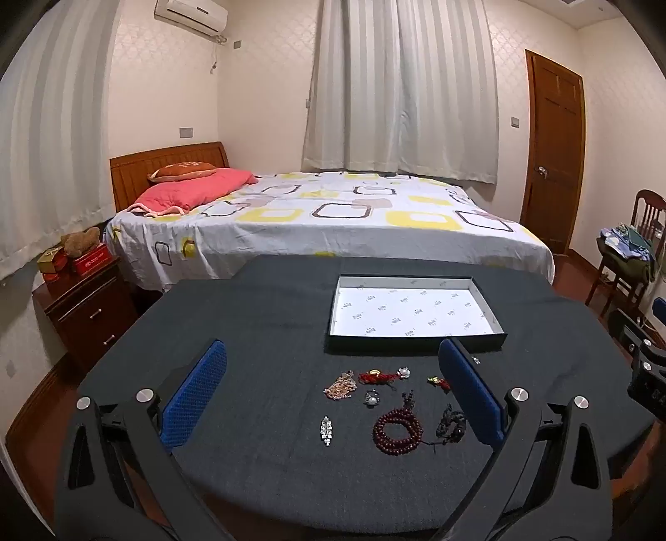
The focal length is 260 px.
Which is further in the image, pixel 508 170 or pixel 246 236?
pixel 508 170

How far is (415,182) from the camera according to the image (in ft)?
5.62

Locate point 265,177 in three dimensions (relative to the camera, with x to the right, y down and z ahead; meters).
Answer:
(-0.592, -0.797, 2.080)

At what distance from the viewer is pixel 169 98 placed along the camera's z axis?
132.5 cm

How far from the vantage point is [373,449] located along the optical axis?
25.7 centimetres

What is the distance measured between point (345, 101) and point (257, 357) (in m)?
2.04

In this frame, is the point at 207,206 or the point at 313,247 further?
the point at 207,206

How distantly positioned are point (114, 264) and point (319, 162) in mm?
1701

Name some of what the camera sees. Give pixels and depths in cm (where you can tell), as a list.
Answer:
- dark cloth table (258,316): 50.1 cm
- silver brooch (327,431): 28.4 cm
- red knotted charm (377,378): 35.3 cm
- black cord bracelet (450,425)
- pinkish beaded chain (340,386)
- dark red bead bracelet (398,431)

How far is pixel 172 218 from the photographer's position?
0.98 meters

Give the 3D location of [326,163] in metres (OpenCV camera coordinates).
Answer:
(-0.061, -0.878, 2.015)

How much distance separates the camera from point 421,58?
1444mm

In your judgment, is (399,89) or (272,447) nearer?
(272,447)

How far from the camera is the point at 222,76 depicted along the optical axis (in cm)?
176.7

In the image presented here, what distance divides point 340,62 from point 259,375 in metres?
2.24

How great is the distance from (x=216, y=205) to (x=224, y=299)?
0.78 meters

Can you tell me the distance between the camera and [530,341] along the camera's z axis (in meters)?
0.39

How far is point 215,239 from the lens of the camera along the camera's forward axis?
0.88 m
